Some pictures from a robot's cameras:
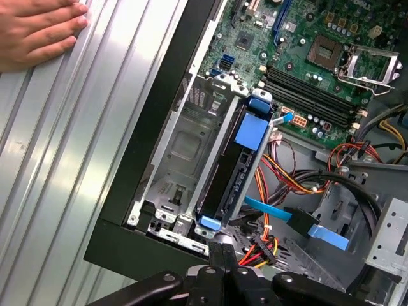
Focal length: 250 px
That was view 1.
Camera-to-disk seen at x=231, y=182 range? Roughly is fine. Roughly 8 inches
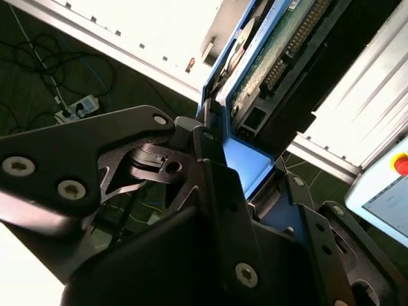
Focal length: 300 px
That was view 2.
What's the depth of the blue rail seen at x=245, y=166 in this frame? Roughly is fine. Roughly 5 inches
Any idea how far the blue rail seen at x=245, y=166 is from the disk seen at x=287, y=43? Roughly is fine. Roughly 2 inches
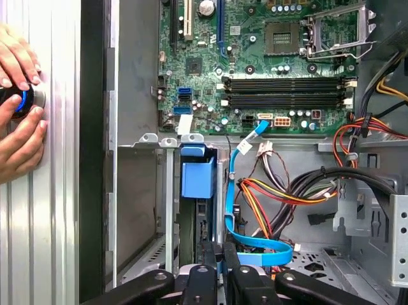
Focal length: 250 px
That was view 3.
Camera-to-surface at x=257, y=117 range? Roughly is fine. Roughly 12 inches
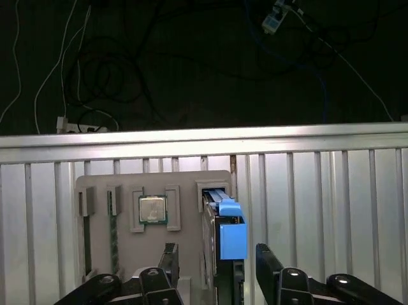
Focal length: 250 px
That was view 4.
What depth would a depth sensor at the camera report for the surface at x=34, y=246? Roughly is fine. Roughly 13 inches
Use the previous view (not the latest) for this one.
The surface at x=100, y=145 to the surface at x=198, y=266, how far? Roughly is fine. Roughly 5 inches
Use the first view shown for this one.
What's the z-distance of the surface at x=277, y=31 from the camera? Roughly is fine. Roughly 13 inches
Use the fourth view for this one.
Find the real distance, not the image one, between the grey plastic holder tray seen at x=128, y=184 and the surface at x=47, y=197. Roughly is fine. Roughly 4 inches
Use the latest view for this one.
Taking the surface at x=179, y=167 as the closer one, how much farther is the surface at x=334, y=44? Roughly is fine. Roughly 34 inches
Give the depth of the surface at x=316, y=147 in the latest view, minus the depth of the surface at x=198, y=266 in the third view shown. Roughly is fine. 9 inches
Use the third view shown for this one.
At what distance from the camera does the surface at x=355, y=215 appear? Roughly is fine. Roughly 10 inches
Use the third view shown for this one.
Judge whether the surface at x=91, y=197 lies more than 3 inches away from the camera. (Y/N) Y
